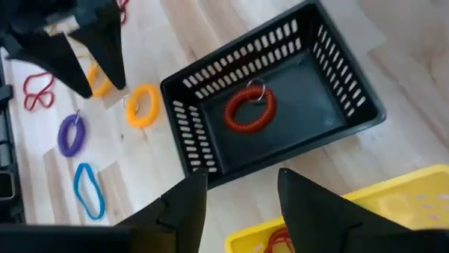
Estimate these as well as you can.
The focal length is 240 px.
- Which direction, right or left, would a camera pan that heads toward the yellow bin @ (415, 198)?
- Right
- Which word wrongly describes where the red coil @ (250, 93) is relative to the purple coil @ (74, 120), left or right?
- Left
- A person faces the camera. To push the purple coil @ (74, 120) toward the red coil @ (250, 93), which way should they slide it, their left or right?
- Left
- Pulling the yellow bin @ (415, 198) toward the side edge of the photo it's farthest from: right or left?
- Left
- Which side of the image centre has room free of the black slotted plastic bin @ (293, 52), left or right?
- Left
